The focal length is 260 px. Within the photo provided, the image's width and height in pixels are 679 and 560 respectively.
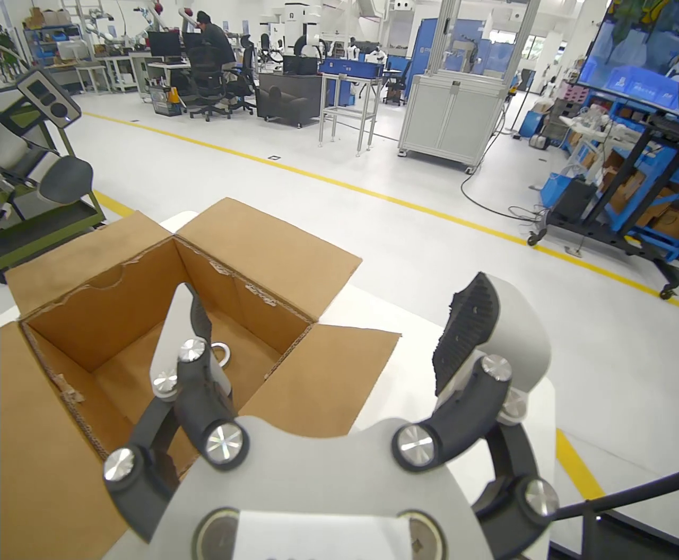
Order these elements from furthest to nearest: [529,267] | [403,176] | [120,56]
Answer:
[120,56], [403,176], [529,267]

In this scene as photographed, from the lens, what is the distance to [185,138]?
121.90 inches

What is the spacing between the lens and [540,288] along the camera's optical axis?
150.7 centimetres

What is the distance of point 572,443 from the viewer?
2.833ft

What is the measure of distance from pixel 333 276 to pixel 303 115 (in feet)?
13.603

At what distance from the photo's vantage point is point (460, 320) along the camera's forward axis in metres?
0.093

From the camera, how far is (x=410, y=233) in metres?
1.877

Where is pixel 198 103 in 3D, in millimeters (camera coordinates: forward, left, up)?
(3677, 1996, 2502)

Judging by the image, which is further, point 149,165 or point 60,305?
point 149,165

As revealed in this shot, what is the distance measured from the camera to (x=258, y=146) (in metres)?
3.053

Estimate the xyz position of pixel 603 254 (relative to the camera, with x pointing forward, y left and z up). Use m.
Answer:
(1.837, -2.168, 0.123)

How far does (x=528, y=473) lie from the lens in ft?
0.198

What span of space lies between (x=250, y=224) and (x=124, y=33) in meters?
6.685

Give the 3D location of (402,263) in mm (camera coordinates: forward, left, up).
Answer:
(1605, -448, 40)

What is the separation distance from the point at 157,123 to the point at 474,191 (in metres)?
4.258

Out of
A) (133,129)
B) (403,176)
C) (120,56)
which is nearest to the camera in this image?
(403,176)

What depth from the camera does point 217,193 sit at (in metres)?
2.102

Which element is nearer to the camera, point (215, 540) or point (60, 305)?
point (215, 540)

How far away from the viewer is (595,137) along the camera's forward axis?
1738 millimetres

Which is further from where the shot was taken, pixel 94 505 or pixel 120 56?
pixel 120 56

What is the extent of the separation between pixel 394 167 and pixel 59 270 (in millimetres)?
2962

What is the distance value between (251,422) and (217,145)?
11.705ft

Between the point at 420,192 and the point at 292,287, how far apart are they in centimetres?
238.2
